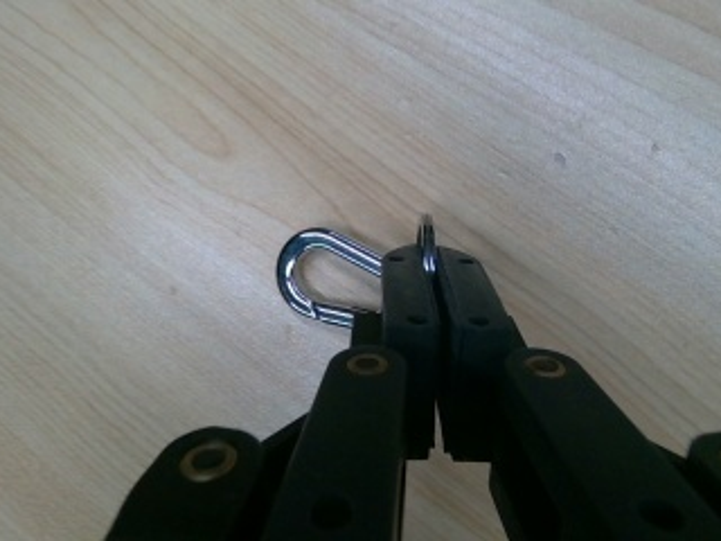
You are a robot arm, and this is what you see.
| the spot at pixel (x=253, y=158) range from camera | 13.4 cm |
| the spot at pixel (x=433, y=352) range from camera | 7.9 cm |
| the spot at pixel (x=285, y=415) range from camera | 13.2 cm |
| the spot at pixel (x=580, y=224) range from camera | 11.8 cm |
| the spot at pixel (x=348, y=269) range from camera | 12.9 cm |
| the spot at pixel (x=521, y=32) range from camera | 12.1 cm |
